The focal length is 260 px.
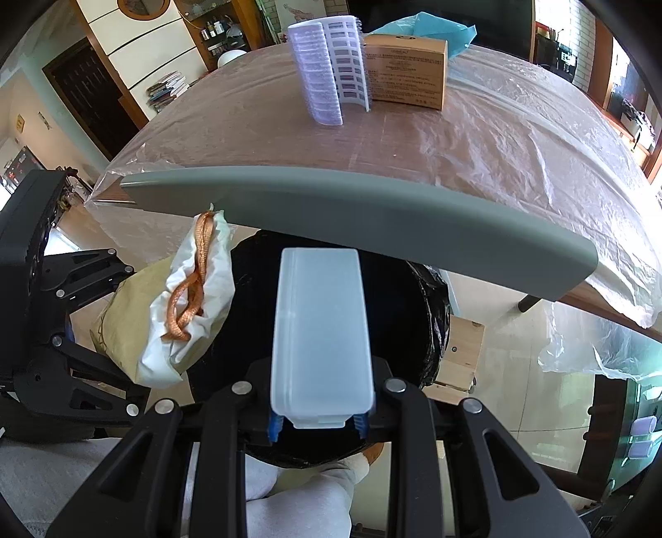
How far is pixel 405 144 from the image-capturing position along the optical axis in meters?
0.119

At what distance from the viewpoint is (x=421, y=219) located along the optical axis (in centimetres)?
8.5

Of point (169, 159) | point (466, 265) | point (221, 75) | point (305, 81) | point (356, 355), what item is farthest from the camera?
point (221, 75)

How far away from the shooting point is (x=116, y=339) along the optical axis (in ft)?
0.310

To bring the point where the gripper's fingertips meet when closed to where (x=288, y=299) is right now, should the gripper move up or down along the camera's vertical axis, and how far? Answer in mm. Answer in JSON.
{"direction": "up", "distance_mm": 30}

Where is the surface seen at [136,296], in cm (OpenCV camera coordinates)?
(-9.7, 0.9, 10.9)

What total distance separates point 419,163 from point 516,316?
3.314 feet

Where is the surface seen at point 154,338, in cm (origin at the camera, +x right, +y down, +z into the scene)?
(-6.4, 2.3, 8.2)

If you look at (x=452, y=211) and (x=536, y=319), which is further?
(x=536, y=319)

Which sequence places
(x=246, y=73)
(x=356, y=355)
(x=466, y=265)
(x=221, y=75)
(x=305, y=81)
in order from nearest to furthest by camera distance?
(x=356, y=355)
(x=466, y=265)
(x=305, y=81)
(x=246, y=73)
(x=221, y=75)

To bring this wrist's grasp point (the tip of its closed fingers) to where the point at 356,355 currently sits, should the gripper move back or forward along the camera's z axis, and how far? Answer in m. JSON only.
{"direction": "back", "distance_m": 0.054}

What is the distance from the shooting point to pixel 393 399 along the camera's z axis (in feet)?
0.237

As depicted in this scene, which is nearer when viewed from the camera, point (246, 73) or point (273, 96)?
point (273, 96)

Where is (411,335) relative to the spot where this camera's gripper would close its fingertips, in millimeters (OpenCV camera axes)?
(78, 11, 78)

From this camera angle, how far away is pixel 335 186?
9.2 centimetres

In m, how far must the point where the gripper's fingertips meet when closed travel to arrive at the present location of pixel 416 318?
0.114

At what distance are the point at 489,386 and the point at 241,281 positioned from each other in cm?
89.9

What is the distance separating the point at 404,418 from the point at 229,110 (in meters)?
0.264

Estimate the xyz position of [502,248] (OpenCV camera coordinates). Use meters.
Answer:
(0.068, -0.011, 0.076)

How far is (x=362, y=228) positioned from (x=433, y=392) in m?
0.383

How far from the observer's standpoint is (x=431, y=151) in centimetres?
11.4

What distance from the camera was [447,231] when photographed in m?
0.084

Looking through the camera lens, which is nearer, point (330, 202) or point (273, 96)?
point (330, 202)

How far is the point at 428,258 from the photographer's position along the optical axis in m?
0.103

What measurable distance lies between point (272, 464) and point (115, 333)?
0.492 feet

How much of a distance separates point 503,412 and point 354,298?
3.206 feet

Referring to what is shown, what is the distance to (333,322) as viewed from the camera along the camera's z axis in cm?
8.2
